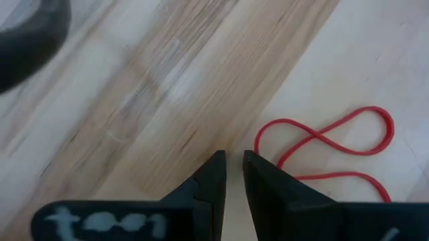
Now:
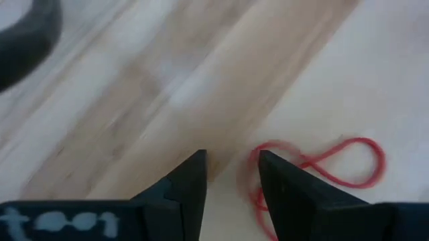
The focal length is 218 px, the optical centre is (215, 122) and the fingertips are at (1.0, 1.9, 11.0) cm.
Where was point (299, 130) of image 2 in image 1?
[306, 104]
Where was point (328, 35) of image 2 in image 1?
[328, 12]
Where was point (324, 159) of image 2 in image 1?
[333, 130]
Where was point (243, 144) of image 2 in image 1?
[251, 125]
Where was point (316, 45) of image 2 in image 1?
[319, 21]
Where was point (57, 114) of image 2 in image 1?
[66, 102]
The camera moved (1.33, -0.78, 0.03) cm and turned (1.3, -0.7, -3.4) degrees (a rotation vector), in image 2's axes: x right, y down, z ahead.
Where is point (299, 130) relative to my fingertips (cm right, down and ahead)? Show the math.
Match in image 1: (306, 104)
Lens distortion: small
Corrected for the turn = (306, 104) rotated by (-1.3, 0.7, 3.4) degrees = (310, 114)
Shift in y = 114 − 130 = -16 px
Pixels from centre = 114 − 122 = -8 px
Depth = (focal length × move down − pixels from centre × move ahead) / shift = (218 × (-0.78) − (-8) × 0.03) / (-16) = (-170.04 − (-0.24)) / (-16) = -169.8 / (-16) = 10.6 cm
Right of the camera = (x − centre x) × depth / focal length = (299 − 215) × 10.6 / 218 = 4.1 cm
Down from the camera = (y − centre y) × depth / focal length = (130 − 122) × 10.6 / 218 = 0.4 cm
Offset = (right, down, depth) − fingertips = (4.1, 0.4, 10.6) − (1.0, 1.9, 11.0) = (3.1, -1.5, -0.4) cm
Would the fingertips close on that exact spot? maybe
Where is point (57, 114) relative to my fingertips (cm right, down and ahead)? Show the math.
Match in image 1: (66, 102)
Lens distortion: small
Corrected for the turn = (66, 102) rotated by (-1.3, 0.7, 3.4) degrees = (71, 98)
Shift in y = 98 − 114 = -16 px
Pixels from centre = 98 − 122 = -24 px
Depth = (focal length × move down − pixels from centre × move ahead) / shift = (218 × (-0.78) − (-24) × 0.03) / (-16) = (-170.04 − (-0.72)) / (-16) = -169.32 / (-16) = 10.6 cm
Right of the camera = (x − centre x) × depth / focal length = (57 − 215) × 10.6 / 218 = -7.7 cm
Down from the camera = (y − centre y) × depth / focal length = (114 − 122) × 10.6 / 218 = -0.4 cm
Offset = (right, down, depth) − fingertips = (-7.7, -0.4, 10.6) − (1.0, 1.9, 11.0) = (-8.7, -2.3, -0.4) cm
Would the fingertips close on that exact spot? no
